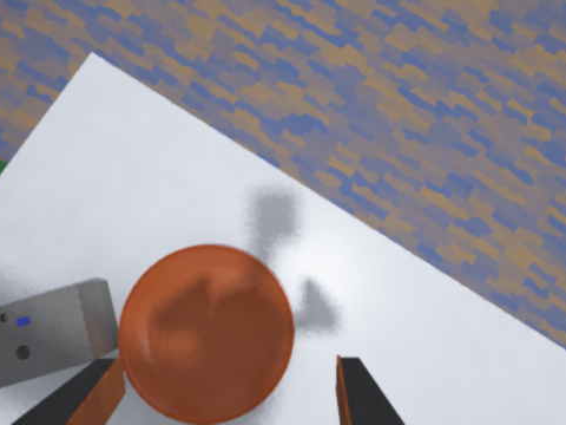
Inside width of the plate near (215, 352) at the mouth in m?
0.16
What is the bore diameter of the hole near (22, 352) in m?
0.01
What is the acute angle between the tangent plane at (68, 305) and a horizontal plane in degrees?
0
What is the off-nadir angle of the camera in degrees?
7
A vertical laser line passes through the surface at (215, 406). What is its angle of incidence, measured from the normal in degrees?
26
